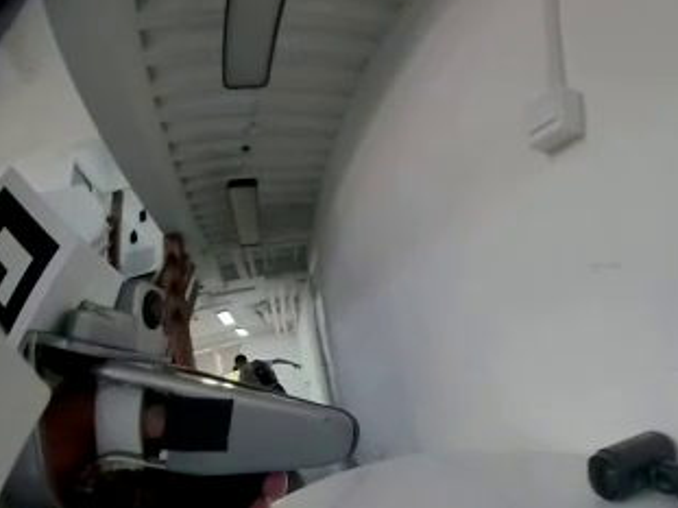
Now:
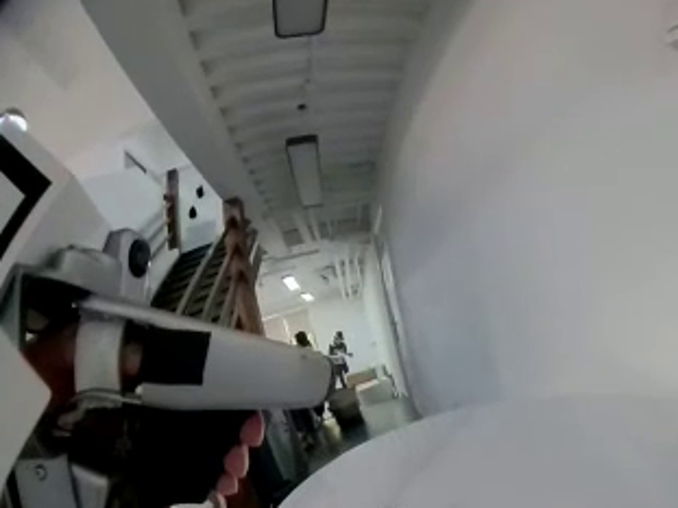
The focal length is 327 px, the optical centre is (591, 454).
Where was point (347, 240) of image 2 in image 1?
[283, 278]
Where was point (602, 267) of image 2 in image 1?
[491, 335]
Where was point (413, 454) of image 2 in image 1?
[321, 507]
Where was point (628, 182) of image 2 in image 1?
[507, 263]
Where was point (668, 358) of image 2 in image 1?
[542, 416]
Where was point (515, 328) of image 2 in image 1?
[428, 381]
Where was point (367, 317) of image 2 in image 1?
[300, 354]
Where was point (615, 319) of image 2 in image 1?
[503, 381]
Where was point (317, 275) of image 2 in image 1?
[252, 311]
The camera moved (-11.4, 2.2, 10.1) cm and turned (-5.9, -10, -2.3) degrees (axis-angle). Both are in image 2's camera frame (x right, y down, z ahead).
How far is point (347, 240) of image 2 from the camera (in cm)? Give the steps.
Match in image 1: (283, 278)
Lens distortion: too large to triangulate
Depth: about 303.2 cm
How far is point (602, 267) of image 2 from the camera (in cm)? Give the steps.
Match in image 1: (491, 335)
Lens distortion: too large to triangulate
Depth: about 59.3 cm
